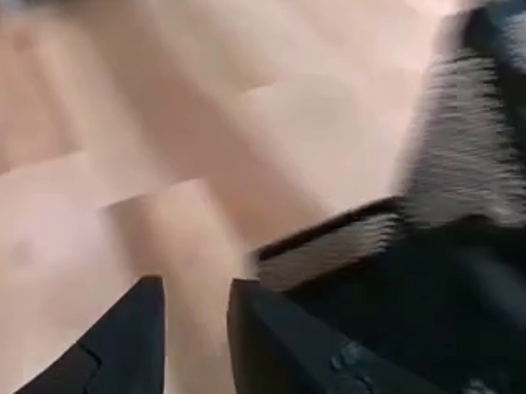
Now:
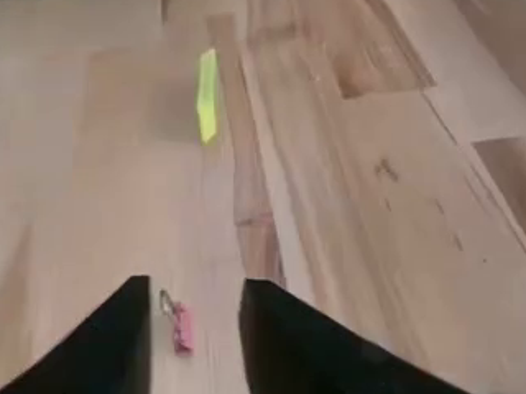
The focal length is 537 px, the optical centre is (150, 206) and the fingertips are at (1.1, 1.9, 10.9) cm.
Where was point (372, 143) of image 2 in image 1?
[12, 224]
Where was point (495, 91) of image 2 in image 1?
[131, 149]
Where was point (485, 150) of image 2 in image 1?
[114, 213]
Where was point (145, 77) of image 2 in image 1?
out of view
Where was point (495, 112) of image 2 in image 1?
[128, 171]
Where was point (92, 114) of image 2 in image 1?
out of view
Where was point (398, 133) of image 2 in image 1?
[38, 208]
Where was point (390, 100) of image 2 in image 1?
[35, 173]
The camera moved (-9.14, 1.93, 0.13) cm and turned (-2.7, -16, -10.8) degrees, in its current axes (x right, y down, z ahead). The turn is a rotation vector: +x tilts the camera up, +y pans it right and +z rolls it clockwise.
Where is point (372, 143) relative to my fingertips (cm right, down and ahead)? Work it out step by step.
In image 1: (12, 224)
Lens distortion: small
With the camera's turn undone = (12, 224) rotated by (2.7, 16, 10.8) degrees = (165, 187)
Parallax in x = 165 − 372 = -207 px
Pixels from centre = 165 − 150 = 15 px
Depth = (focal length × move right − pixels from centre × move ahead) ÷ parallax = (537 × (-9.14) − 15 × 0.13) ÷ (-207) = (-4908.18 − 1.95) ÷ (-207) = -4910.13 ÷ (-207) = 23.7 cm
Right of the camera = (x − centre x) × depth ÷ focal length = (372 − 150) × 23.7 ÷ 537 = 9.8 cm
Down from the camera = (y − centre y) × depth ÷ focal length = (143 − 206) × 23.7 ÷ 537 = -2.8 cm
From the fingertips = (right, down, depth) − fingertips = (9.8, -2.8, 23.7) − (1.1, 1.9, 10.9) = (8.7, -4.7, 12.8) cm
Between the fingers? no
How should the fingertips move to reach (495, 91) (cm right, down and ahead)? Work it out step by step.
In image 1: (131, 149)
Lens distortion: small
With the camera's turn undone = (131, 149) rotated by (2.7, 16, 10.8) degrees = (297, 133)
Parallax in x = 297 − 495 = -198 px
Pixels from centre = 297 − 150 = 147 px
Depth = (focal length × move right − pixels from centre × move ahead) ÷ parallax = (537 × (-9.14) − 147 × 0.13) ÷ (-198) = (-4908.18 − 19.11) ÷ (-198) = -4927.29 ÷ (-198) = 24.9 cm
Right of the camera ≈ 16.2 cm
Down from the camera ≈ -5.4 cm
From the fingertips = (right, down, depth) − fingertips = (16.2, -5.4, 24.9) − (1.1, 1.9, 10.9) = (15.1, -7.3, 14.0) cm
Between the fingers? no
